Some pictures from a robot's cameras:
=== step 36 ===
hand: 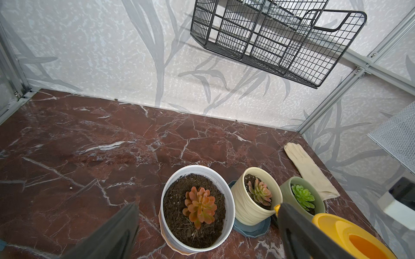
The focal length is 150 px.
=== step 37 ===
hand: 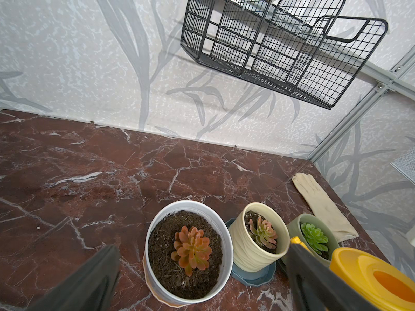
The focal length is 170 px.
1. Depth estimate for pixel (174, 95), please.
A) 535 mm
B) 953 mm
A) 535 mm
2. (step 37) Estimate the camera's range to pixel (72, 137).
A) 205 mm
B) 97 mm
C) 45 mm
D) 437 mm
D) 437 mm
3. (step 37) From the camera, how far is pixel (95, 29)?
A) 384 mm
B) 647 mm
A) 384 mm
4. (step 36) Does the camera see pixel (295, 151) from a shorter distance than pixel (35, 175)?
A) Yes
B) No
B) No
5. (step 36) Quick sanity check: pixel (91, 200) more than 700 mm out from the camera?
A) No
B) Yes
A) No
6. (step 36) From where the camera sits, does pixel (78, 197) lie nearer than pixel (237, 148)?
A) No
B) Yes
B) Yes
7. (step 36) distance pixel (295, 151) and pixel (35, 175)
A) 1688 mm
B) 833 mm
B) 833 mm
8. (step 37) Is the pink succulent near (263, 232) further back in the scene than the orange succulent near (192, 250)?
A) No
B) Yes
B) Yes
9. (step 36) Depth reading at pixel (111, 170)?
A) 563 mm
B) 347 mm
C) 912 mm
B) 347 mm
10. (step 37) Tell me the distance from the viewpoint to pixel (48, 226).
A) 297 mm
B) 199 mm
A) 297 mm
